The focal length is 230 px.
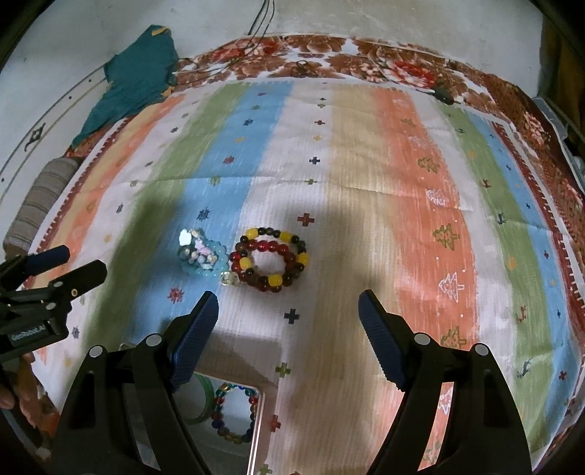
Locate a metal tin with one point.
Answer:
(255,420)

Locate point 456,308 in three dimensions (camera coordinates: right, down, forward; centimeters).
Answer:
(19.1, 8.0, 20.1)

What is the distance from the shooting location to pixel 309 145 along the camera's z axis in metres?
0.344

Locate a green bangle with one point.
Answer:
[205, 398]

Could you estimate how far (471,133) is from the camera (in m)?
0.366

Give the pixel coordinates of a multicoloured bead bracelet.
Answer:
[234,411]

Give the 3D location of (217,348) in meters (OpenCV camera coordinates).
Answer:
(-0.078, 0.115, 0.207)

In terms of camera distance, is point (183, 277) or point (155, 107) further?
point (155, 107)

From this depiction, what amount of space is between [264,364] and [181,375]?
0.494 feet

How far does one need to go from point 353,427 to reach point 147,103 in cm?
93.5

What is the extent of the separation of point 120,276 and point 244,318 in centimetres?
20.0

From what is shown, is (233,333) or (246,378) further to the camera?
(233,333)

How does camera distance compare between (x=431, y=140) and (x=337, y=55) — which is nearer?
(x=431, y=140)

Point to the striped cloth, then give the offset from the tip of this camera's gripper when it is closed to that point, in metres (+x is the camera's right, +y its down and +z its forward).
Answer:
(402, 182), offset (0.159, -0.118, 0.162)

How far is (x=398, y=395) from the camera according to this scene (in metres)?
0.164

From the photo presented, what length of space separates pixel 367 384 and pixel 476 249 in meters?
0.227

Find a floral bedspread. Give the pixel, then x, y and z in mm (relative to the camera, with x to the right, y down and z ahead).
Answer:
(365,59), at (239, -582, 524)

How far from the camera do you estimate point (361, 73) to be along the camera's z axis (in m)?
0.503

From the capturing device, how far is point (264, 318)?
8.69 inches

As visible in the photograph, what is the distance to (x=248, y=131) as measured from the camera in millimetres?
385

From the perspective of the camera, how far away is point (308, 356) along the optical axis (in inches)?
7.75

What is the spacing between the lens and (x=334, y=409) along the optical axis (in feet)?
0.540
